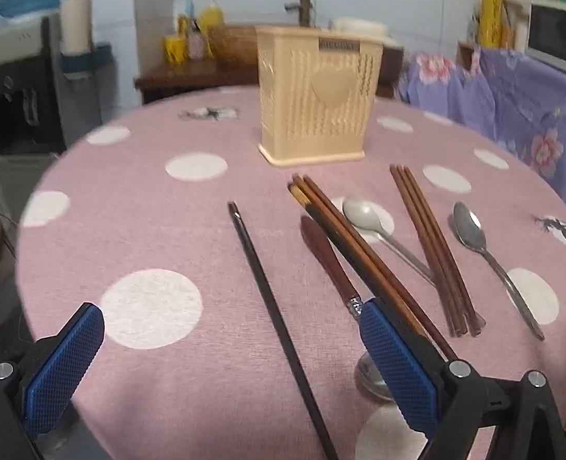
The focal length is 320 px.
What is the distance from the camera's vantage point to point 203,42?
40.67 inches

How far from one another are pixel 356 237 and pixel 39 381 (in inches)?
9.56

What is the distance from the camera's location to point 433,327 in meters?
0.19

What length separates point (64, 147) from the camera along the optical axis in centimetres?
74.3

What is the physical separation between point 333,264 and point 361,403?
10.6cm

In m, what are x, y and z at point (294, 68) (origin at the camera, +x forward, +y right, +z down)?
(0.298, 0.017, -0.164)

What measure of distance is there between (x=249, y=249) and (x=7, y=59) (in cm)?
89.5

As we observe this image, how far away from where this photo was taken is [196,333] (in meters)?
0.18

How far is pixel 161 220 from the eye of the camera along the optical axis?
0.874 feet

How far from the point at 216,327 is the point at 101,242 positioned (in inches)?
5.15

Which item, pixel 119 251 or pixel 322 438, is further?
pixel 119 251

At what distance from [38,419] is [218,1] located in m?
1.41

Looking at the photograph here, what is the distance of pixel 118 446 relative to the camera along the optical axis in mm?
117

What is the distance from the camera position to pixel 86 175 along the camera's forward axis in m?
0.32

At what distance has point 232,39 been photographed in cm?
81.3

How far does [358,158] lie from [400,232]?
0.15m

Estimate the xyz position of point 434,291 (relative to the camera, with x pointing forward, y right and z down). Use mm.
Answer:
(225, 118, 48)

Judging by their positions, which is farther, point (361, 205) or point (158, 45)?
point (158, 45)

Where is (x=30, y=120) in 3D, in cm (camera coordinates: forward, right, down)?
(66.9, -72.2, -31.8)

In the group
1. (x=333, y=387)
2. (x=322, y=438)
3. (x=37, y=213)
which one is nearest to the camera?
(x=322, y=438)

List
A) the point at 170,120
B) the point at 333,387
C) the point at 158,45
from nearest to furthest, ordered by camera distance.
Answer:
the point at 333,387 < the point at 170,120 < the point at 158,45

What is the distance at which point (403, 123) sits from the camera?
21.91 inches

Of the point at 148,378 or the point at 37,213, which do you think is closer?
the point at 148,378
